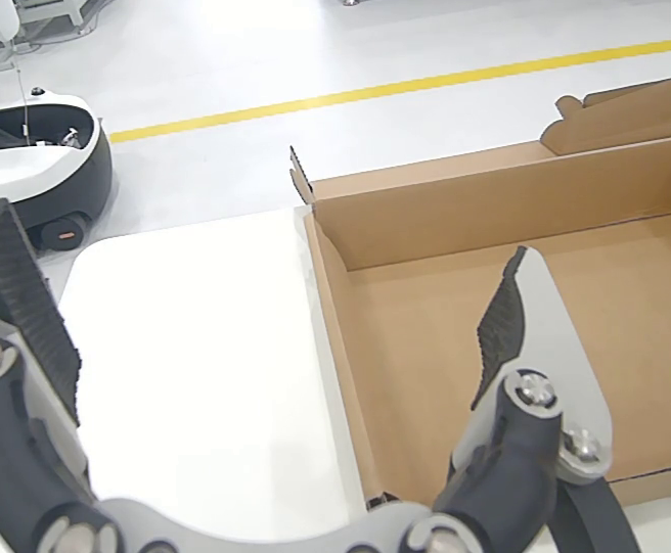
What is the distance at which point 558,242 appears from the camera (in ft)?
1.38

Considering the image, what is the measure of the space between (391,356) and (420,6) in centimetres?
268.5

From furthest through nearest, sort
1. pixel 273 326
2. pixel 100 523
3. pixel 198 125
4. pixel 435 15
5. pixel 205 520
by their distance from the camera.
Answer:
pixel 435 15
pixel 198 125
pixel 273 326
pixel 205 520
pixel 100 523

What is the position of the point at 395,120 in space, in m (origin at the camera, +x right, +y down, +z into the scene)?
(0.227, -0.589, 1.851)

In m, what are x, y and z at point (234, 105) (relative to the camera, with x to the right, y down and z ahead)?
(-0.427, -0.736, 2.022)

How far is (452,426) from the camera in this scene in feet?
1.05

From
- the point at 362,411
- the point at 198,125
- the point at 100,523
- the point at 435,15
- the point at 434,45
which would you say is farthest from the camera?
the point at 435,15

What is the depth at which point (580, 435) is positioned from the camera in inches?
3.44

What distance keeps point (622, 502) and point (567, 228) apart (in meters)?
0.22

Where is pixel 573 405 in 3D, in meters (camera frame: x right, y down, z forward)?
(0.040, 0.022, 0.091)

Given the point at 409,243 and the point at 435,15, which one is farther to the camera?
the point at 435,15

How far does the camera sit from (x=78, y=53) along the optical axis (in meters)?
2.60

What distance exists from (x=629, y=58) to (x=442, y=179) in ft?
7.01

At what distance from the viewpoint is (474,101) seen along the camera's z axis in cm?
190.2

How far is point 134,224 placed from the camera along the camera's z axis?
1.55 m

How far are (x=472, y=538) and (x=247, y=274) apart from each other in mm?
376

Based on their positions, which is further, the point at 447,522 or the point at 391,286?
the point at 391,286

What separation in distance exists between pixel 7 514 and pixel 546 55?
2446 mm

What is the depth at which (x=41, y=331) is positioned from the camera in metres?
0.09

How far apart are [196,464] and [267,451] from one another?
0.152 ft

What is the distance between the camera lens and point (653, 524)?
27.9 cm

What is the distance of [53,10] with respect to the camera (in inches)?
113.28

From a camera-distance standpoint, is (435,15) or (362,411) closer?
(362,411)
